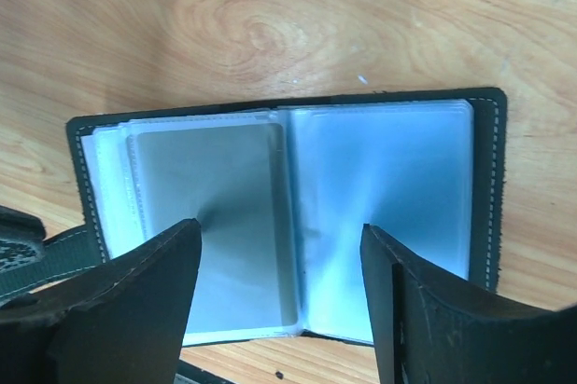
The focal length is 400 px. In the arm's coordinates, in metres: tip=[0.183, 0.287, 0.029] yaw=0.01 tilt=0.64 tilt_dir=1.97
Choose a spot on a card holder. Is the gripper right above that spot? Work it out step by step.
Card holder: at (300, 168)
Going straight down, the gripper lands at: (281, 227)
Gap right in the image ≈ 0.006 m
Gap up in the image ≈ 0.023 m
Image right, in the arm's axes = (cos(yaw), sin(yaw)) = (cos(0.01), sin(0.01)) = (1.000, 0.010)
Image up, in the arm's axes = (-sin(yaw), cos(yaw)) = (-0.010, 1.000)
Move = gap right * image right + gap up * image up = 0.006 * (1.000, 0.010) + 0.023 * (-0.010, 1.000) = (0.006, 0.023) m
Goal = tip + move = (0.183, 0.287) + (0.006, 0.023) = (0.189, 0.310) m
Distance to move = sqrt(0.006^2 + 0.023^2) = 0.024 m
Lined up (within 0.02 m)? 0.024 >= 0.02, so no
